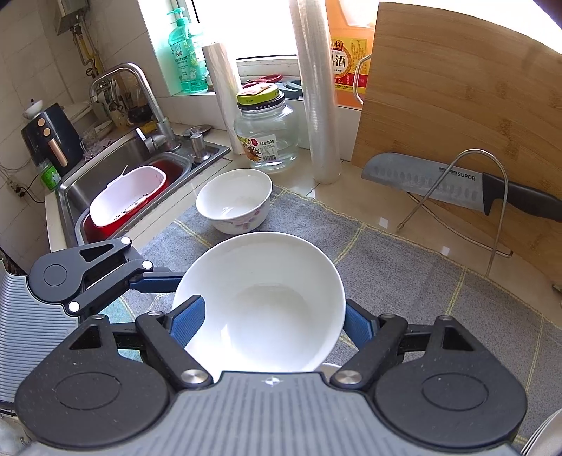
Along the camera's viewing axis, the smaller flowered bowl at [235, 200] is 410mm out.
From the lens, the bamboo cutting board at [456, 105] is about 213mm away.
Of the spot at pixel [316, 384] and the knife at [462, 189], the one sitting further away is the knife at [462, 189].
The actual distance between the smaller flowered bowl at [235, 200] and the knife at [462, 189] is close to 326mm.
